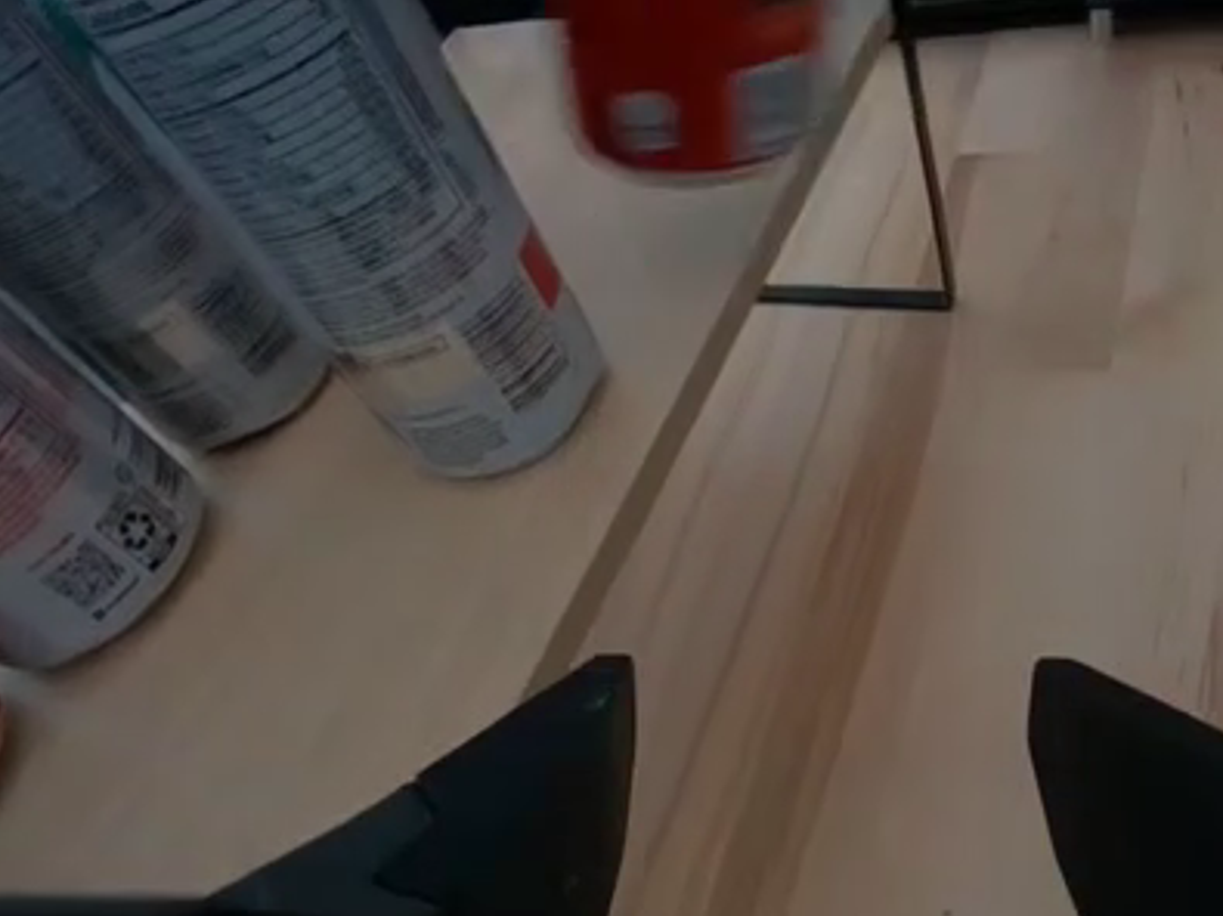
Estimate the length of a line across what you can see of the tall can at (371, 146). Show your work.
Actual span: about 4.8 cm
Edges: (255, 241), (453, 81)
Span in pixels = sqrt((453 - 255)^2 + (241 - 81)^2) = 255 px
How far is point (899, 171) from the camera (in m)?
0.523
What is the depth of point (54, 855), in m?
0.213
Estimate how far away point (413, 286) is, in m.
0.200
